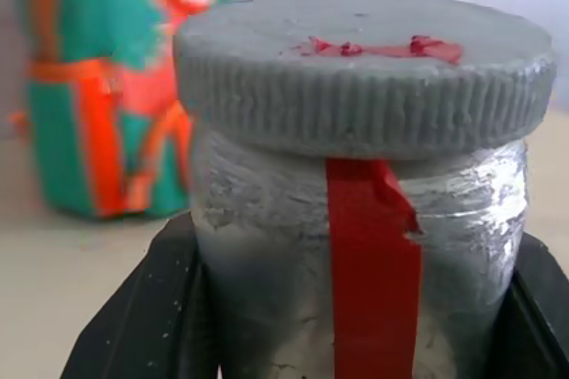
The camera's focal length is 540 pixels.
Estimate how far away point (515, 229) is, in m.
0.065
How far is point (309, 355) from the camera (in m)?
0.066
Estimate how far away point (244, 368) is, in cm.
7.4
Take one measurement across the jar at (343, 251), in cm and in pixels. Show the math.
Physical size ≈ 4.0 cm
Endpoints: (201, 251), (516, 251)
Size in pixels = 516 − 201 = 315 px
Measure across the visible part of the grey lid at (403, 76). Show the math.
Physical size ≈ 4.4 cm
Endpoints: (177, 72), (554, 79)
Size in pixels = √((554 − 177)² + (79 − 72)²) = 377 px
